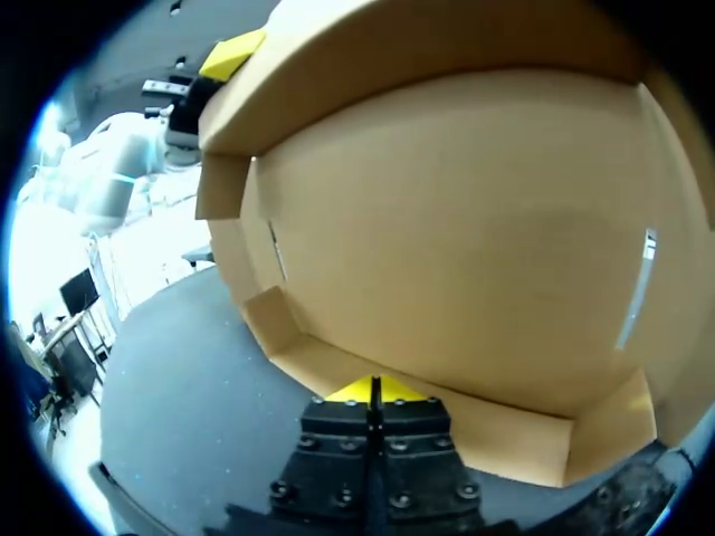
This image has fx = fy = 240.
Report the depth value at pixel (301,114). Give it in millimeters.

83 millimeters

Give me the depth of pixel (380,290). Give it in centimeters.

11 centimeters

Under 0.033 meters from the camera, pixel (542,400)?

no

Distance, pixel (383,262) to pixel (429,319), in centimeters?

3 centimeters

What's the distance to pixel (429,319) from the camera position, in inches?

4 inches

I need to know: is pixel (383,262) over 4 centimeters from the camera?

yes

